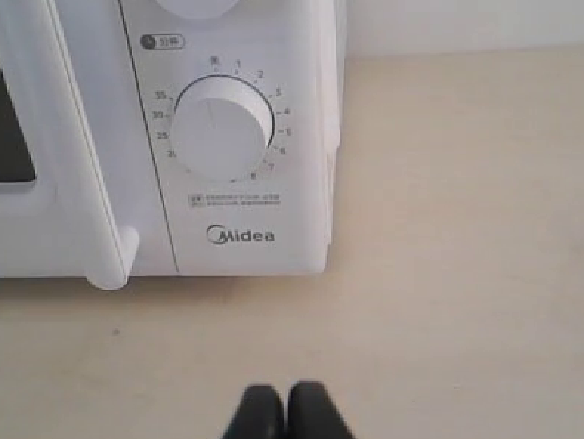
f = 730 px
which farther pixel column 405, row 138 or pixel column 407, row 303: Pixel column 405, row 138
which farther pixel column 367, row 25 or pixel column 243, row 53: Pixel column 367, row 25
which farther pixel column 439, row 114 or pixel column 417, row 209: Pixel column 439, row 114
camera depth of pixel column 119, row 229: 37.7 cm
